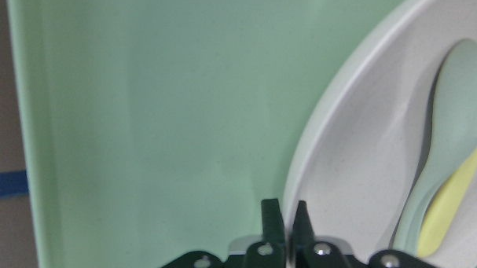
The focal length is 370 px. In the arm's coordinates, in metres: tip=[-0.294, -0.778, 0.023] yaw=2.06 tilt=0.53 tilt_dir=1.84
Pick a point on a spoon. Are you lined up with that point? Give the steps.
Spoon: at (464, 90)
Where the gripper would land: (258, 201)
Offset right in the picture: about 0.079 m
Offset up in the picture: about 0.053 m
Picture right, in the arm's axes = (cos(yaw), sin(yaw)) = (cos(2.06), sin(2.06)) = (-0.470, 0.883)
Picture up, in the arm's axes = (-sin(yaw), cos(yaw)) = (-0.883, -0.470)
Move = offset right * picture right + offset up * picture up = 0.079 * (-0.470, 0.883) + 0.053 * (-0.883, -0.470) = (-0.084, 0.045) m
Goal = tip + move = (-0.294, -0.778) + (-0.084, 0.045) = (-0.378, -0.733) m
Length of the move = sqrt((-0.084)^2 + 0.045^2) = 0.095 m
Lined up (within 0.02 m)? 0.095 >= 0.02, so no
